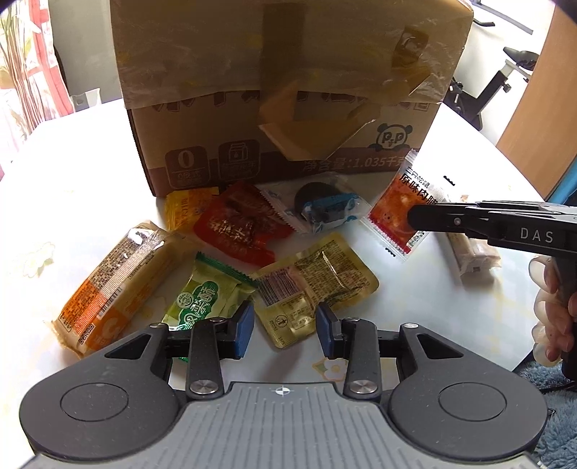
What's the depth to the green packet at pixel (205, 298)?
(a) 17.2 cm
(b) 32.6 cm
(a)
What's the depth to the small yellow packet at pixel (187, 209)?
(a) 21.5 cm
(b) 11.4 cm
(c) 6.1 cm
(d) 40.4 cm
(a)
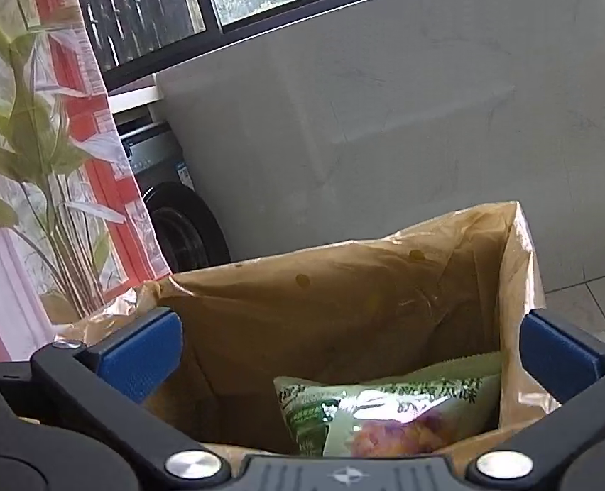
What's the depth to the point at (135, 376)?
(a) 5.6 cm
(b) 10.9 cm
(b)
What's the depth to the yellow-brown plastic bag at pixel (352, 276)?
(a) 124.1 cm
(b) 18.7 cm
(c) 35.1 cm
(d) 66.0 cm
(c)
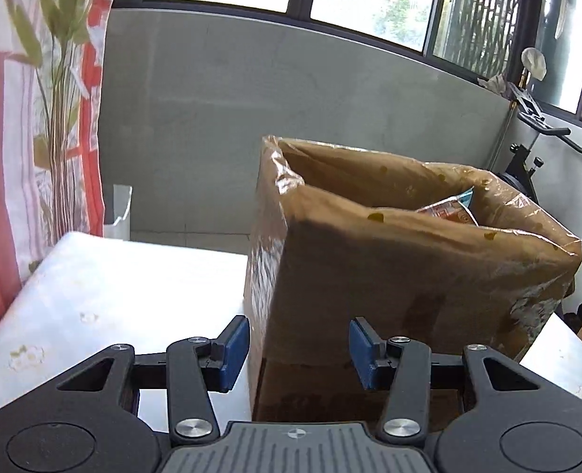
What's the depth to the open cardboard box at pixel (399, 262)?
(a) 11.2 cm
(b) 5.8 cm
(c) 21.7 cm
(c)
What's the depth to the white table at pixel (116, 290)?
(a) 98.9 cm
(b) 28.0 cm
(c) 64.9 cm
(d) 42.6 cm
(d)
